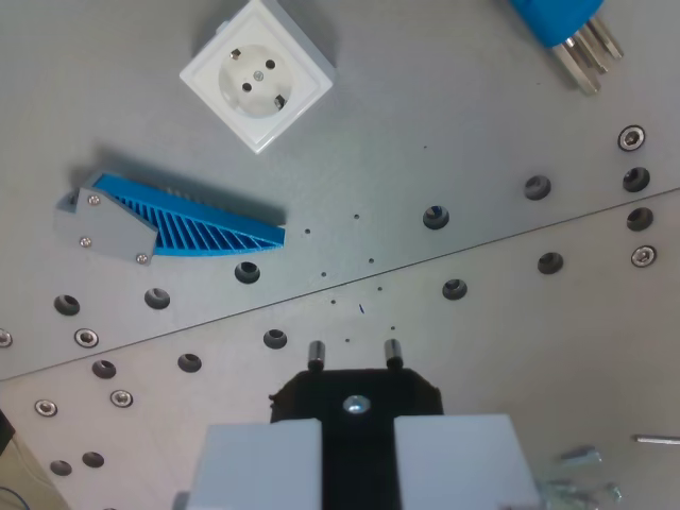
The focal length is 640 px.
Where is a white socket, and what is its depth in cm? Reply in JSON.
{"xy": [260, 71], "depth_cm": 36.6}
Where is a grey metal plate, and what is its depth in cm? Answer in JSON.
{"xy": [447, 106], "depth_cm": 41.3}
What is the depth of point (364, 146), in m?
0.42
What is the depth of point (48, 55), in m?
0.39
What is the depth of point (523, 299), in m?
0.48
